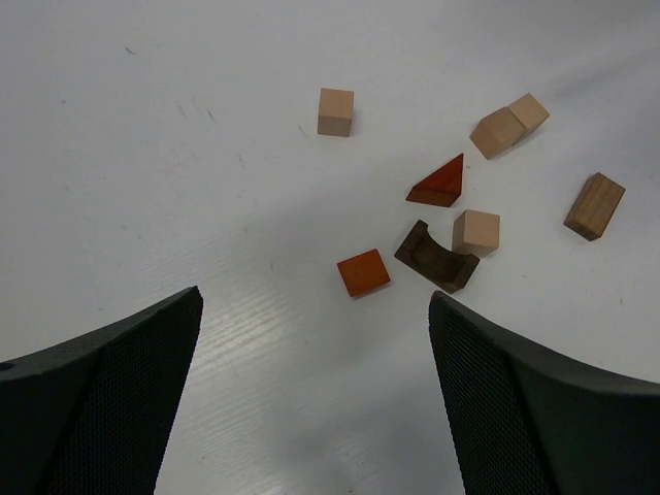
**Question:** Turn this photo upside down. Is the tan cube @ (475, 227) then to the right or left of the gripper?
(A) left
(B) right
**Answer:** (A)

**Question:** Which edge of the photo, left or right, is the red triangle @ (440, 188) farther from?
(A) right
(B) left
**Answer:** (B)

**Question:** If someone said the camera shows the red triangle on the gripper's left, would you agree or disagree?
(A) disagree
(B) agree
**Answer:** (A)

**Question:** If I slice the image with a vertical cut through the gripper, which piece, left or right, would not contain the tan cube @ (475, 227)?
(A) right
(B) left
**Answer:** (B)

